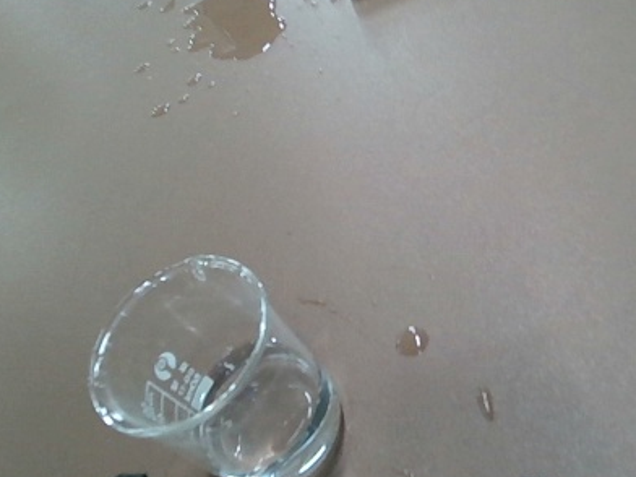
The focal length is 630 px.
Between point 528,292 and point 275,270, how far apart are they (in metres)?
0.097

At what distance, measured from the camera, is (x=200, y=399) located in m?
0.202

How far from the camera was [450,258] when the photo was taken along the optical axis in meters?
0.216

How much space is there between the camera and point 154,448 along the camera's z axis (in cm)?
21.3

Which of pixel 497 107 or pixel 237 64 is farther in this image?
pixel 237 64

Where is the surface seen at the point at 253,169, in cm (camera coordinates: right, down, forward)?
(-2.8, -3.1, 28.9)

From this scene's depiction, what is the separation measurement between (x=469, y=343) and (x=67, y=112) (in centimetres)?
29.6

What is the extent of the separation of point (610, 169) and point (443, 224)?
0.204 feet

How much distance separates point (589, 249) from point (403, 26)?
170mm

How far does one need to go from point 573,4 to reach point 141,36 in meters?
0.269

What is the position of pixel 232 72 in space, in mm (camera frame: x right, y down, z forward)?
(-45, -90, 350)

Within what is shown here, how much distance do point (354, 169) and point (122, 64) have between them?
20.9 centimetres

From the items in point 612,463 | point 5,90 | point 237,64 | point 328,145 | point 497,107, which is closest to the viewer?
point 612,463

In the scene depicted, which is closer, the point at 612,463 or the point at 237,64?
the point at 612,463

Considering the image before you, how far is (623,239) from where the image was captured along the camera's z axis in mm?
195

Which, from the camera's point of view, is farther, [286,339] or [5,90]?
[5,90]

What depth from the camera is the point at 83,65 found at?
1.389 feet

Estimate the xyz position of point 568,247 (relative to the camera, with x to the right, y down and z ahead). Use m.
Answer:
(0.083, 0.003, 0.201)

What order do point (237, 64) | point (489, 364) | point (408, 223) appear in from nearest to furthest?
point (489, 364)
point (408, 223)
point (237, 64)

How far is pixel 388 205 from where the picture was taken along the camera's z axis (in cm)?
24.4

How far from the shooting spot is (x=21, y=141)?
38.7cm

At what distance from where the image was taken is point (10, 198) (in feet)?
1.147

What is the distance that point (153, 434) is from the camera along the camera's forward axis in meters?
0.145
